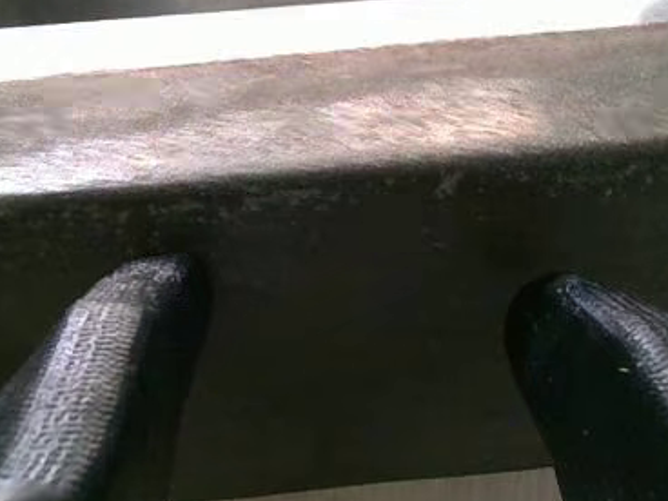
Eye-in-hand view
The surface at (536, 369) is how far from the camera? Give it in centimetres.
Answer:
10.1 cm
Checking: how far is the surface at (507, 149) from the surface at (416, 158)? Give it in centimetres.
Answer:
1.2 cm
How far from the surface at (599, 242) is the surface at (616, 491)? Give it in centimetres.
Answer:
3.9 cm
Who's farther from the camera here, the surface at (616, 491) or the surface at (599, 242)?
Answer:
The surface at (599, 242)
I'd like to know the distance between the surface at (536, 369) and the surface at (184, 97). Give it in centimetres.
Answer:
6.5 cm
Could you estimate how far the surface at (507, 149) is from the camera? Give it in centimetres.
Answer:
9.7 cm
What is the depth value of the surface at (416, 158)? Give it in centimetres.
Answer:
9.7 cm
